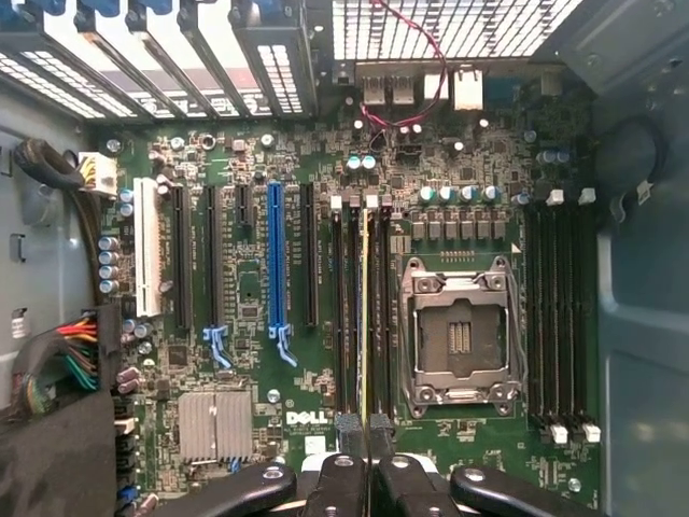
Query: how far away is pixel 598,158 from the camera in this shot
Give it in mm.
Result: approx. 272 millimetres
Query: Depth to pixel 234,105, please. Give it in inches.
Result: approx. 9.9 inches
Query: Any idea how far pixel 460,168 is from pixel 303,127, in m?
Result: approx. 0.106 metres
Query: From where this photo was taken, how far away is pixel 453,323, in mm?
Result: approx. 275 millimetres
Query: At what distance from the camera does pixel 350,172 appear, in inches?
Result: approx. 10.9 inches
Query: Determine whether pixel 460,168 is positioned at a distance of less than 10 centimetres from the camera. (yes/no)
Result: no
